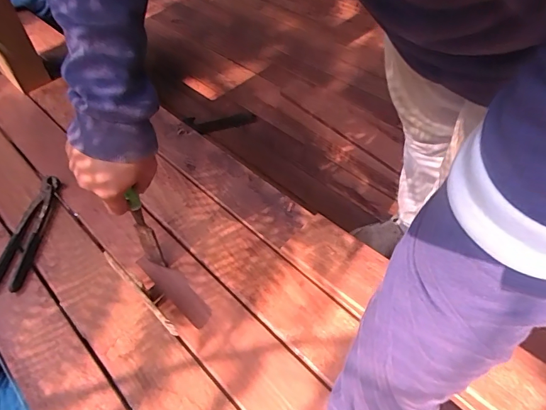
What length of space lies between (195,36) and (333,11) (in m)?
0.62

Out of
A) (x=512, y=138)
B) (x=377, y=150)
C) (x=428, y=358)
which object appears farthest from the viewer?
(x=377, y=150)

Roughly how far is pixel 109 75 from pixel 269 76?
120.3 centimetres

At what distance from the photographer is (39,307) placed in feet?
1.90

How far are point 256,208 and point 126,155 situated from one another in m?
0.29

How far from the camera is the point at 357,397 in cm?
37.5

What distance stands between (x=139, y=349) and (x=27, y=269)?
22.5cm

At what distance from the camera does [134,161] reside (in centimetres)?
42.4

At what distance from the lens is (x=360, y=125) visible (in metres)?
1.23

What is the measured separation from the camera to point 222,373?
1.674 ft

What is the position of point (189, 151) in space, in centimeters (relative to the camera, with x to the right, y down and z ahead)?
(-15.5, -9.9, 74.8)

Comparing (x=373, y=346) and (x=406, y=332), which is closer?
(x=406, y=332)

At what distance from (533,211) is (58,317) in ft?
1.91

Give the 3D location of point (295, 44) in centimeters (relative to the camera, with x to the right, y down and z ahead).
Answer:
(9.4, -65.7, 165.6)

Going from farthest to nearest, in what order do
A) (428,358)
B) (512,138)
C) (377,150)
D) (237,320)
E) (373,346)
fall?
(377,150) > (237,320) > (373,346) > (428,358) > (512,138)

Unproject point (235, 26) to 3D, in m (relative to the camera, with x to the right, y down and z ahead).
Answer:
(-0.164, -0.782, 1.774)

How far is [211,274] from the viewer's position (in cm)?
60.3

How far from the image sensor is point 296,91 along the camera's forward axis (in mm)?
1404

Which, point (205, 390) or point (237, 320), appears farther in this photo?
point (237, 320)

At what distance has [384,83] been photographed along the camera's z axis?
4.890ft

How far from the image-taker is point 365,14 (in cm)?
176.3

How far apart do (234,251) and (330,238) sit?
0.477ft

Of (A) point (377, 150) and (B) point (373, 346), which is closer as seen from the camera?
(B) point (373, 346)
